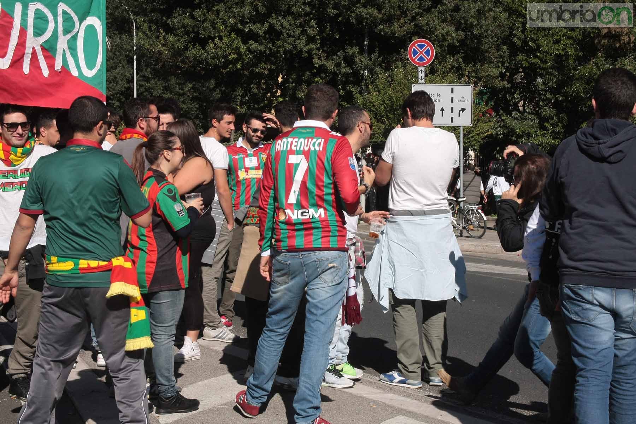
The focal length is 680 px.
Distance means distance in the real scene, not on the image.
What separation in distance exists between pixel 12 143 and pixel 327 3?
787 inches

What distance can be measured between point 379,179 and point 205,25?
21120mm

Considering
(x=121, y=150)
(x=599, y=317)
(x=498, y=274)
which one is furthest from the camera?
(x=498, y=274)

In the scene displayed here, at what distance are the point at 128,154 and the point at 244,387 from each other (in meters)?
2.07

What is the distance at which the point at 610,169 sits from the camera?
3012 mm

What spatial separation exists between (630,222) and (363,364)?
3059 millimetres

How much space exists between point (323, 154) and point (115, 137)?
3792mm

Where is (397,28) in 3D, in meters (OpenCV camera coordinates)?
(2.69, -6.22, 23.19)

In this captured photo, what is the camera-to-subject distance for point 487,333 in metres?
6.59

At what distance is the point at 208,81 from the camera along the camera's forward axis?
88.9ft

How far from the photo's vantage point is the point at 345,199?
3.84 meters

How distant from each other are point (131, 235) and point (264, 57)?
2172 centimetres

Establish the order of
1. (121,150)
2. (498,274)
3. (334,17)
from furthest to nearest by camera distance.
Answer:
(334,17)
(498,274)
(121,150)

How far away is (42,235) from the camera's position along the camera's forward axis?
4805 mm

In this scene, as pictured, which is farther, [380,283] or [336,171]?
[380,283]

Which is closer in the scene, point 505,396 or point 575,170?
point 575,170

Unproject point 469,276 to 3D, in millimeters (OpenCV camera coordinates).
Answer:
(2200, 934, 9969)

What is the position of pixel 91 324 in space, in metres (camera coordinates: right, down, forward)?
(-1.39, 0.69, 4.21)

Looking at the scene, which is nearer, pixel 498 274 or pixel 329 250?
pixel 329 250

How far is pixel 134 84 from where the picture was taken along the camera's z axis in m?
39.8

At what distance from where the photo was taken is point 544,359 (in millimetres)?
4336

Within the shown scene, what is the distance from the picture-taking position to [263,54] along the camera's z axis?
24.9 meters

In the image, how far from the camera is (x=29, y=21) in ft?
17.0
